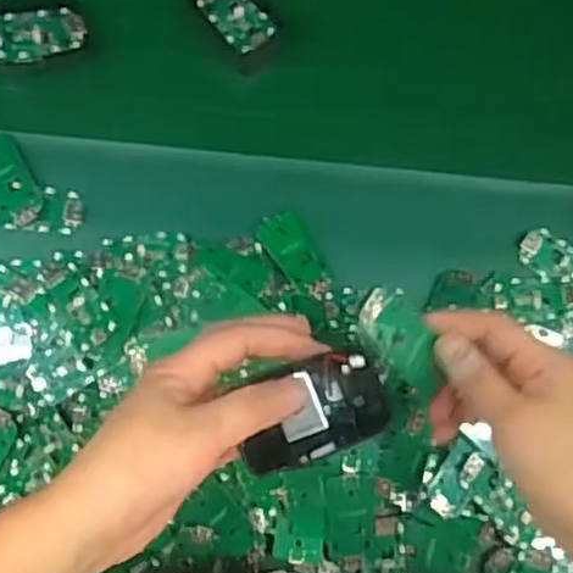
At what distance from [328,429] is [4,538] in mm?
143

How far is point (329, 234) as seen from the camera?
56.0cm

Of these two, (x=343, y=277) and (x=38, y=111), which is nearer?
(x=343, y=277)

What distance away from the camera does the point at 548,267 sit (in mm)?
576

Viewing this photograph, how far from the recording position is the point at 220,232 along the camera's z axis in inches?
21.73

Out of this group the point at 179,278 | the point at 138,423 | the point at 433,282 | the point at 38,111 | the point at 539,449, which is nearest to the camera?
the point at 138,423

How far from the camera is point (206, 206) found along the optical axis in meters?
0.556

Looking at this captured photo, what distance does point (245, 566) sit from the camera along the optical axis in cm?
50.8

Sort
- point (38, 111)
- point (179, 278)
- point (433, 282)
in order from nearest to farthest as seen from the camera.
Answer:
1. point (179, 278)
2. point (433, 282)
3. point (38, 111)

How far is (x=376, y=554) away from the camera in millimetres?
526

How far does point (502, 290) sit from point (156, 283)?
0.242m

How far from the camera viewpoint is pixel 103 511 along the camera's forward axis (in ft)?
1.028

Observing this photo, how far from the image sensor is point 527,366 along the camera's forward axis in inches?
15.32

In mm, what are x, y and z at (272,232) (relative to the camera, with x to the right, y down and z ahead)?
(-10, -37, 549)

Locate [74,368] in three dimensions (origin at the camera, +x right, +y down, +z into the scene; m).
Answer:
(-0.134, 0.052, 0.500)

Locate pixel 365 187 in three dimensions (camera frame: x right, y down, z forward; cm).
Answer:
(5.5, -7.0, 56.0)

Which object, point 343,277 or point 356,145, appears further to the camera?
point 356,145

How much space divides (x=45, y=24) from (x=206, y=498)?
33.3 cm

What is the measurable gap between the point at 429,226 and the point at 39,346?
278 millimetres

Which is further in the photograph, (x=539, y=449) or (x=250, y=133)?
(x=250, y=133)

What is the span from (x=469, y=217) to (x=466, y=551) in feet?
0.753

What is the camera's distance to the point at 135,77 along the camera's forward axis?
3.216 ft

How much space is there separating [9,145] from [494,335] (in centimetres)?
34.0
